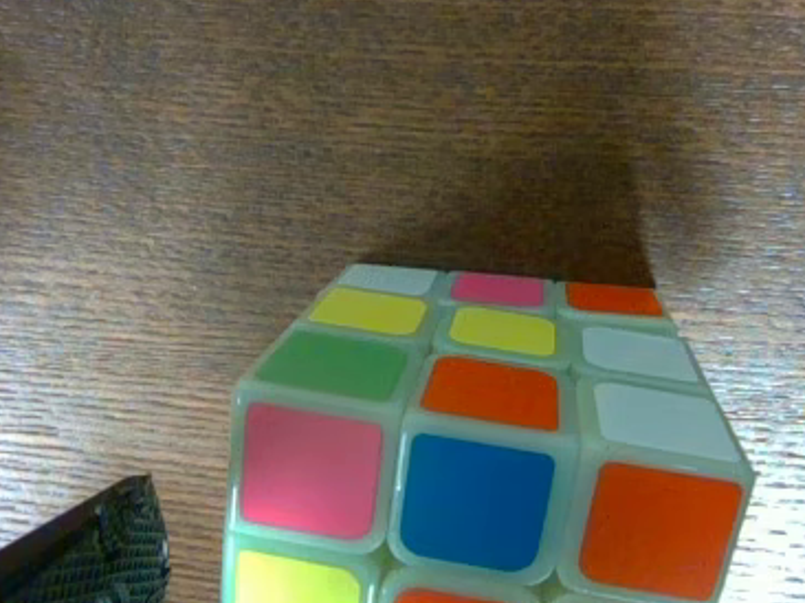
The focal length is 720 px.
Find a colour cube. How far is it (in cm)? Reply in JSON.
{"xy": [493, 476], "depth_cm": 7.4}
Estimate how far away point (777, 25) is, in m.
0.114
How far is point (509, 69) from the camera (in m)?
0.119
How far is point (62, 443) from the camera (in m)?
0.146
